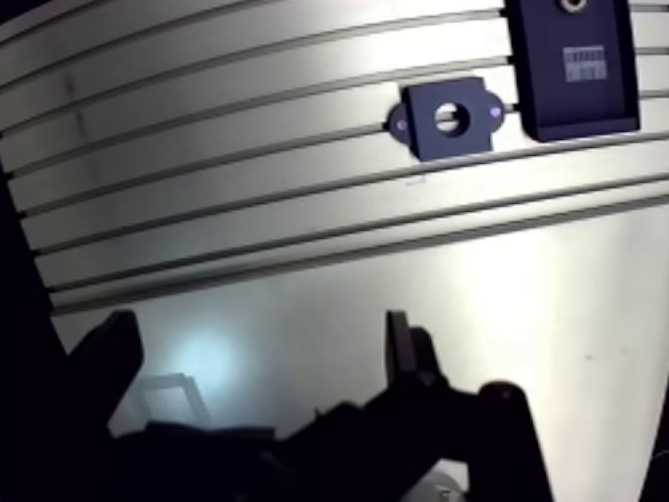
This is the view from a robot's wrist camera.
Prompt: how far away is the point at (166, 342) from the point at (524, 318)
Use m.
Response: 0.422 m.

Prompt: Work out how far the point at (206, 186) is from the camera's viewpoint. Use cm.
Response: 52.0 cm.

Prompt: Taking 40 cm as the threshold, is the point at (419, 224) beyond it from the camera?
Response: Yes.

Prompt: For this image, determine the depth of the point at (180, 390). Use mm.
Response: 599 mm.

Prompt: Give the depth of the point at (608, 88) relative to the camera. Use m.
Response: 0.470 m.

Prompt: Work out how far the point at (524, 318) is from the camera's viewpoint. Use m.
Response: 0.568 m.

